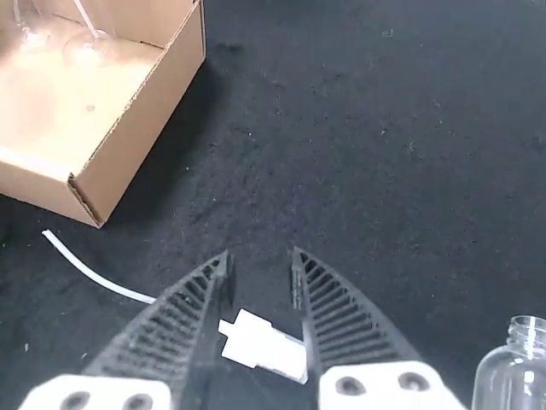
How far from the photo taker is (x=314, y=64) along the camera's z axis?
0.281 m

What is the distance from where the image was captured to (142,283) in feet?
0.673

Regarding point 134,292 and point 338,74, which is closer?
point 134,292

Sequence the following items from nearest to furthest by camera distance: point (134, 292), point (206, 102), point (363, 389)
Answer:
point (363, 389) → point (134, 292) → point (206, 102)

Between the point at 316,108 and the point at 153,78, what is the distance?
10.7 centimetres

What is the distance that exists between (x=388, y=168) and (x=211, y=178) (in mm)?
112

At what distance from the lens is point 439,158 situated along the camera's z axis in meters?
0.253

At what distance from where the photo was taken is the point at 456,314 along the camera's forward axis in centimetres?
21.1

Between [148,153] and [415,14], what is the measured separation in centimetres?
23.8

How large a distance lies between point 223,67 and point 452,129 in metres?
0.164

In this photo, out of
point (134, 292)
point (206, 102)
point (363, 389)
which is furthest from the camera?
point (206, 102)

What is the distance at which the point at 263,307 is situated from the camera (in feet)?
0.670

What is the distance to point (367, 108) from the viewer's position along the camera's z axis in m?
0.267

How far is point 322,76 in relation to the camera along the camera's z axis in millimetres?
276

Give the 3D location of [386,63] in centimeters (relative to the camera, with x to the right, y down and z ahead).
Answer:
(8.8, -10.2, 28.6)

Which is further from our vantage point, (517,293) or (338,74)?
(338,74)

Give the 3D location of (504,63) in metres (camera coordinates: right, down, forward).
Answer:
(0.180, -0.105, 0.294)

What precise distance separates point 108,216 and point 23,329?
6.9 centimetres

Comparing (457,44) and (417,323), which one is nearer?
(417,323)

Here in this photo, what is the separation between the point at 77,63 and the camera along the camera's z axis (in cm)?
28.9

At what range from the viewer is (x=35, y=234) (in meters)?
0.213

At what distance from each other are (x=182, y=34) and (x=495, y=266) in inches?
9.22

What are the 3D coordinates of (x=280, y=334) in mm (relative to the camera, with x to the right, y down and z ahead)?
(6, 68, 199)
